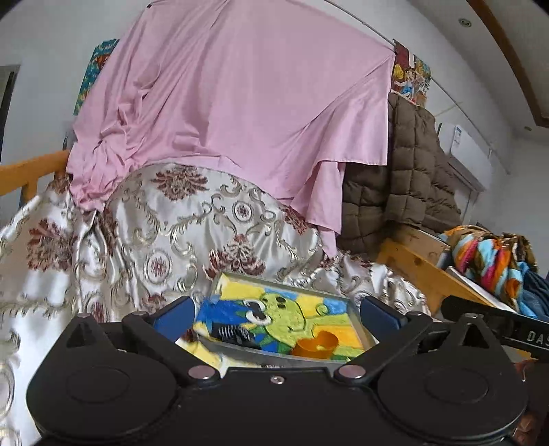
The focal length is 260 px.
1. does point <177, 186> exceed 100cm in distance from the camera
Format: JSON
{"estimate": false}
